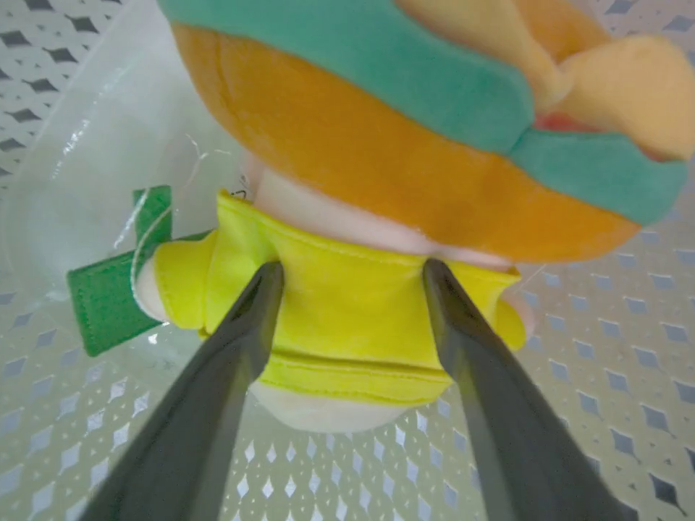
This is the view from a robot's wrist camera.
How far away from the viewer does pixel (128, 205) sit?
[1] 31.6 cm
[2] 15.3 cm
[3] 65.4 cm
[2]
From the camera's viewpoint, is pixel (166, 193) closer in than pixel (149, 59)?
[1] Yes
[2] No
[2]
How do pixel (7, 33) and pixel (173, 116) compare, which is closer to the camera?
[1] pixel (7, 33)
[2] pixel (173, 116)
[1]
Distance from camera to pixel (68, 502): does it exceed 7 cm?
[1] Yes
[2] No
[1]
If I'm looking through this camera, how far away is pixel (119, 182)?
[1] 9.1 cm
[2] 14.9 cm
[2]
